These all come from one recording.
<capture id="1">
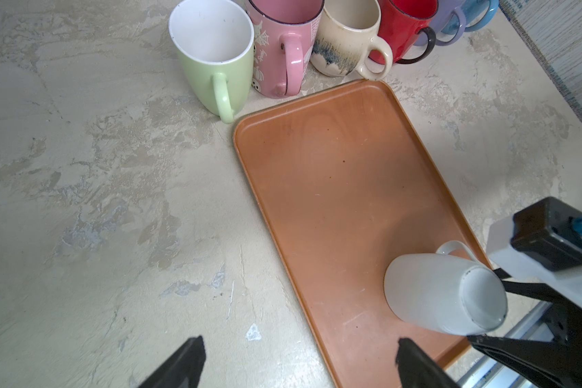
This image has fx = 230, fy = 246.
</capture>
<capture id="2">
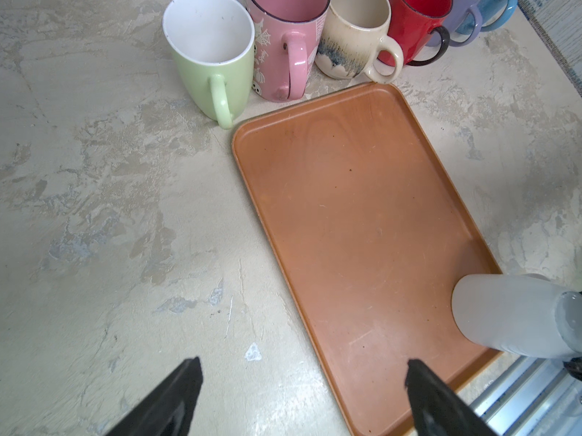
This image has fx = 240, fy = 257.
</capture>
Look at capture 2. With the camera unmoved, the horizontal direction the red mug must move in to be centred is left.
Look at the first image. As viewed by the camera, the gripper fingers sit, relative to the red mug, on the left.
